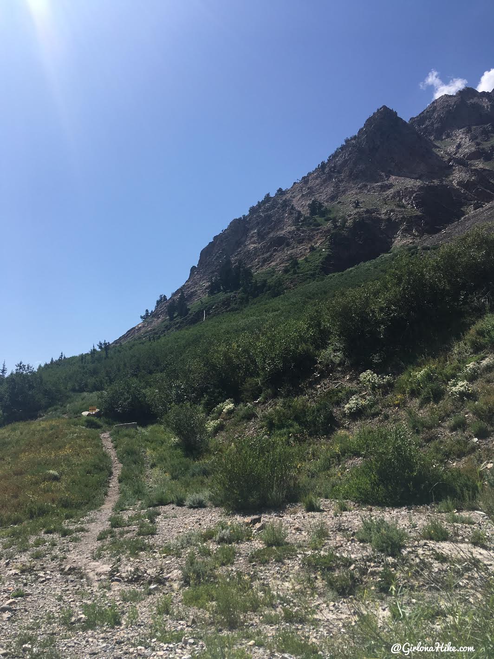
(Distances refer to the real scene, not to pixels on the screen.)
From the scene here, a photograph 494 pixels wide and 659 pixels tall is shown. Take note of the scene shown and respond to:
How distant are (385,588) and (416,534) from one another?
1.40 metres

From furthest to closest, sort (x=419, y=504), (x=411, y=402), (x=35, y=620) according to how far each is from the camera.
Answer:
(x=411, y=402)
(x=419, y=504)
(x=35, y=620)

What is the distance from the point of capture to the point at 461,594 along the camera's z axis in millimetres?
3395

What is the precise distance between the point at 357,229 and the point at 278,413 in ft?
241

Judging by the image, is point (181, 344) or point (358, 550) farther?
point (181, 344)

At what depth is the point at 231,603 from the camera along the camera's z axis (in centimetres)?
441

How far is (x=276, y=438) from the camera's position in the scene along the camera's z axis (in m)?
13.8

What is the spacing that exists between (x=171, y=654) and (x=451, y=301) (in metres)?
14.6

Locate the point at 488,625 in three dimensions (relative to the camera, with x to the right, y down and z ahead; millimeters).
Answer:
(1766, 2163, 2553)

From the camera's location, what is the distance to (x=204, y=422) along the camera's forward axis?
18578 millimetres

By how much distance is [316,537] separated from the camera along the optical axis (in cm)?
605

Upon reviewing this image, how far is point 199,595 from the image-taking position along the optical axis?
4.88 metres

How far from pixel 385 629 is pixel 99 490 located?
13.2 metres

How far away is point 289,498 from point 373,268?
154ft

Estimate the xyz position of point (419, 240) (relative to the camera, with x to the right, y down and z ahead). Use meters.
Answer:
(33.95, -17.64, 68.81)

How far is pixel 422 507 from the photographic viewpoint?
21.6 ft

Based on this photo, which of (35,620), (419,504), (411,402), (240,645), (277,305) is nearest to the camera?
(240,645)

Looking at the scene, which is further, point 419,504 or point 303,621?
point 419,504

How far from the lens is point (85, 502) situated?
1214 centimetres

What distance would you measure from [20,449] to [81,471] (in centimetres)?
770

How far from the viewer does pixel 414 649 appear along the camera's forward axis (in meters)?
2.49

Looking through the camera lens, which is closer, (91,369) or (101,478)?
(101,478)

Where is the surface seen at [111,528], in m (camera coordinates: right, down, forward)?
(-3.59, 5.24, 9.21)
